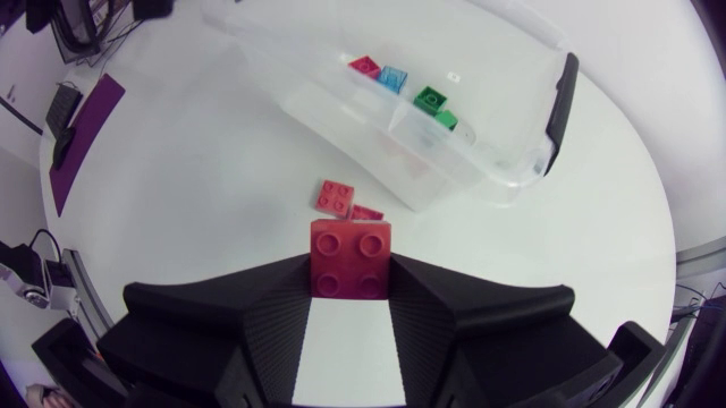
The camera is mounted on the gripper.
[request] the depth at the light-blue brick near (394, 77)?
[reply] That's 299 millimeters.
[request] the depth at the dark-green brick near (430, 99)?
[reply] Somewhere near 293 millimeters.
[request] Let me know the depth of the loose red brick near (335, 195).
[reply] Roughly 260 millimeters from the viewpoint.
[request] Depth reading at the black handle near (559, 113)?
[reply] Depth: 98 millimeters.
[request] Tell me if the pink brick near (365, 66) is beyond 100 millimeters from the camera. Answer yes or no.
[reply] yes
